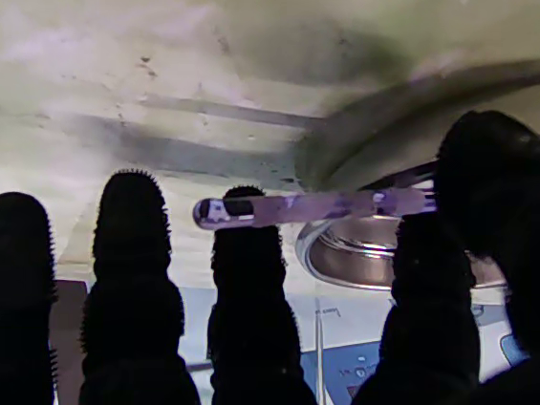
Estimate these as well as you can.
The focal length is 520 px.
Relative to the camera, the surface at [530, 27] sits at a depth of 0.106 meters.
The actual distance between the surface at [371, 257] and the surface at [494, 154] is close to 0.159 meters.
The surface at [353, 253] is at a depth of 0.233 meters.
The depth of the surface at [129, 237] is 0.111 meters.
The z-distance from the camera to the surface at [371, 257] is 0.237 meters.
